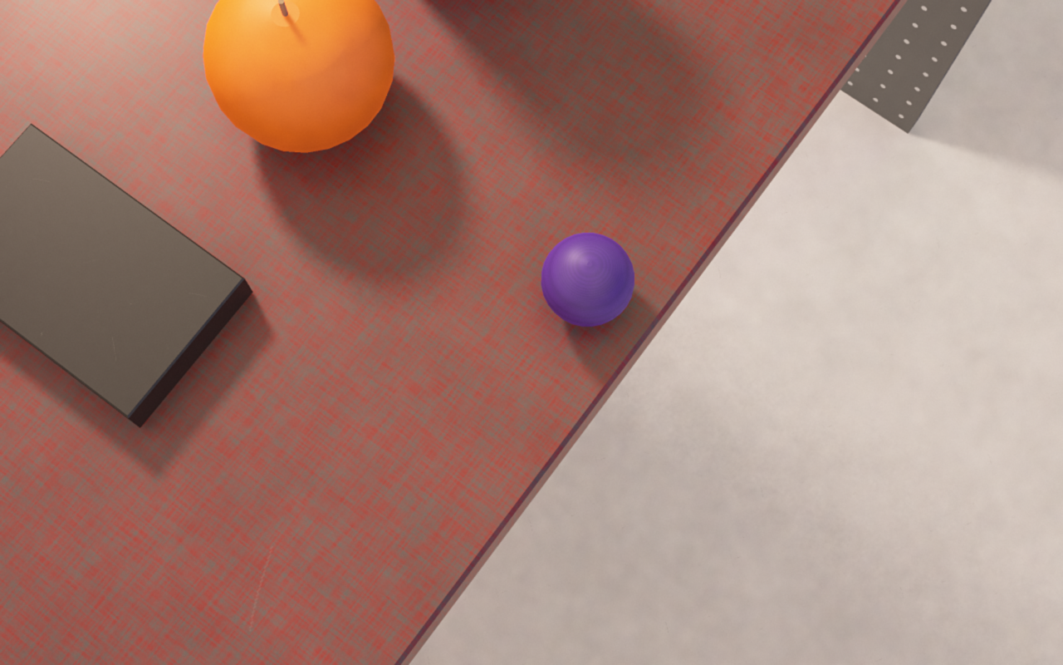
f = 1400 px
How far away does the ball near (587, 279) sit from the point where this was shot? Roughly 57.6 centimetres from the viewpoint.
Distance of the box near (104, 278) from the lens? The box near (104, 278) sits about 59.6 centimetres away.
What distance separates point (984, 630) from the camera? The depth is 132.9 centimetres.
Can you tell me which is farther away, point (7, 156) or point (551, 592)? Point (551, 592) is deeper.
